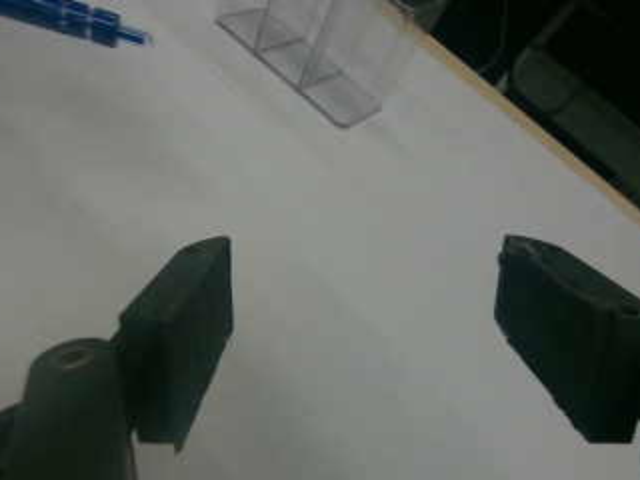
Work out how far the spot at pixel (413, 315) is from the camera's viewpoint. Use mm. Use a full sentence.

The spot at pixel (413, 315) appears at a camera distance of 218mm.

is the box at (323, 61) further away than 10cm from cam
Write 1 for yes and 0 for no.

1

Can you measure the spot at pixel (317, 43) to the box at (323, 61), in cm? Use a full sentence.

The actual distance between the spot at pixel (317, 43) and the box at (323, 61) is close to 1.4cm.

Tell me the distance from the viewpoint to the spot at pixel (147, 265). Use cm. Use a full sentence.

In this image, the depth of the spot at pixel (147, 265) is roughly 17.8cm.

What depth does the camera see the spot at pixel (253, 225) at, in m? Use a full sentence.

The camera is separated from the spot at pixel (253, 225) by 0.211m.

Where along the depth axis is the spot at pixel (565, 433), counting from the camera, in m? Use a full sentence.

From the viewpoint of this photo, the spot at pixel (565, 433) is 0.213m away.

